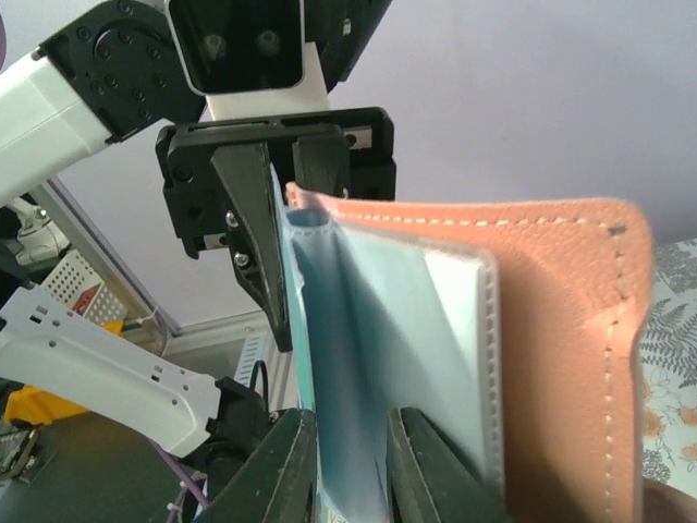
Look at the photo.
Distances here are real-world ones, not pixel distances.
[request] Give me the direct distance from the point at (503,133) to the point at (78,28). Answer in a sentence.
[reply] The estimated distance from the point at (78,28) to the point at (503,133) is 0.475 meters.
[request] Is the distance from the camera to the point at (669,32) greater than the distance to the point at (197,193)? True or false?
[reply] true
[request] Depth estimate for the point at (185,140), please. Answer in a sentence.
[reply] The estimated depth of the point at (185,140) from the camera is 0.187 meters.
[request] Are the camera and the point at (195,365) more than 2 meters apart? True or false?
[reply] false
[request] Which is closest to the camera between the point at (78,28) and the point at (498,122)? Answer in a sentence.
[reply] Between the point at (78,28) and the point at (498,122), the one more in the foreground is the point at (78,28).
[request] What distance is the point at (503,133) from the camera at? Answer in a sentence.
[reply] The range from the camera to the point at (503,133) is 0.573 meters.
